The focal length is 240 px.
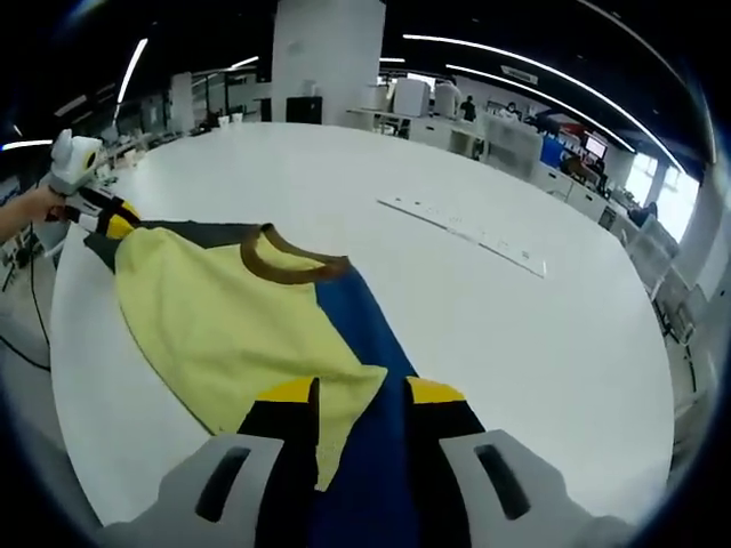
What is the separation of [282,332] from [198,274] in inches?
5.52

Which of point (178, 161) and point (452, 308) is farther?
point (178, 161)

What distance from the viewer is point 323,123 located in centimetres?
237.3

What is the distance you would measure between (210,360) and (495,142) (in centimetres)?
187.7

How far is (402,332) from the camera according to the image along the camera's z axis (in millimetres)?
205

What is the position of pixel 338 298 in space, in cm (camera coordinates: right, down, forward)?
(-2.2, 2.2, 22.2)

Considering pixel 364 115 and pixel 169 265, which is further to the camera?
pixel 364 115

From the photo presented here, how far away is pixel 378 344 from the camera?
19.0cm

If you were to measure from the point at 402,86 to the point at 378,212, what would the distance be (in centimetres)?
221.8

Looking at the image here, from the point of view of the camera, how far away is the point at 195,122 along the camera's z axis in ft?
12.747

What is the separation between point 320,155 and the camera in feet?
1.883

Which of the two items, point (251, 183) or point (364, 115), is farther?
point (364, 115)

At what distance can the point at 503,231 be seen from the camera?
36.4 cm

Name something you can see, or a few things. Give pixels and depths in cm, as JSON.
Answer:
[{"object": "large white round table", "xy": [514, 343], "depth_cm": 19.9}, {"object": "thin white strip", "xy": [470, 234], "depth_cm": 34.1}, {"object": "blue strip", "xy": [366, 343], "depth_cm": 19.1}]

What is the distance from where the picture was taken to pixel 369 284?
9.63 inches

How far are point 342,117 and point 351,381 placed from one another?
2974mm

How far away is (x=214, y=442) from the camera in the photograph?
2.07 inches

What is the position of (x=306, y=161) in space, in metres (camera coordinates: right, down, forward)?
(-0.135, -0.275, 0.533)
